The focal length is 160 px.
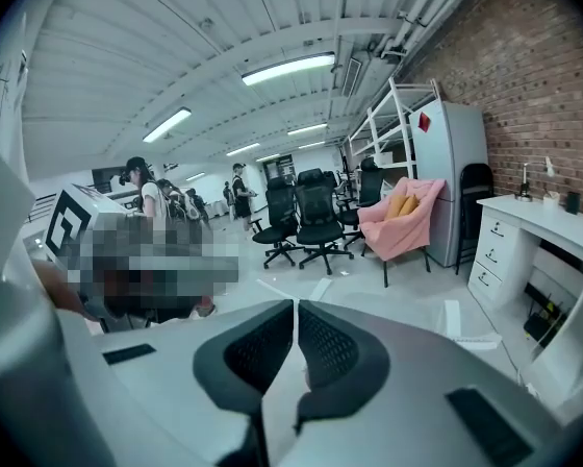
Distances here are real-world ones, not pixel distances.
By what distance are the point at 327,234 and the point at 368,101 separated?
3866 millimetres

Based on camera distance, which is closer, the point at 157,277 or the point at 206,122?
the point at 157,277

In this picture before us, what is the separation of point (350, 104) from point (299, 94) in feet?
5.458

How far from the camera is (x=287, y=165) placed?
439.1cm

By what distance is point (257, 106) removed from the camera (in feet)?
9.182

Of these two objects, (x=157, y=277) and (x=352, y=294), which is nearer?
(x=157, y=277)

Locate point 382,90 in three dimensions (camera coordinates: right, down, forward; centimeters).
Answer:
(167.6, -263.0, 200.2)

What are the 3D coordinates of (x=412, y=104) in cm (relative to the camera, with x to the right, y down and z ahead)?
(165.0, -173.2, 141.6)

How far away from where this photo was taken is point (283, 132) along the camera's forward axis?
4117mm

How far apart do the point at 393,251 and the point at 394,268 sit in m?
0.333

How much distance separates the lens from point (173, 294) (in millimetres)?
112

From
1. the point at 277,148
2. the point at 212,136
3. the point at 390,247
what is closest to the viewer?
the point at 390,247

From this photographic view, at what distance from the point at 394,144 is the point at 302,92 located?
6.934ft

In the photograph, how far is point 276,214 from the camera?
2.118m

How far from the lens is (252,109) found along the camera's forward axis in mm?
2877

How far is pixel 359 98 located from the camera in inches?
114.27

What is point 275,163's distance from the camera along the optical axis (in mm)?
4423

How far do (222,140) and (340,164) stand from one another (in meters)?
3.539

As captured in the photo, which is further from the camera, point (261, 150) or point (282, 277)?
point (261, 150)

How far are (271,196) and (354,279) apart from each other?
1.463m

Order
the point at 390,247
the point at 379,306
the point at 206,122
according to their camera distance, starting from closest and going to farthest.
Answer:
the point at 379,306
the point at 390,247
the point at 206,122

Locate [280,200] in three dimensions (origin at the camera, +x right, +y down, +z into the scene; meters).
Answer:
(-0.147, -0.436, 2.073)

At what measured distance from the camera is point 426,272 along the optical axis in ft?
3.947
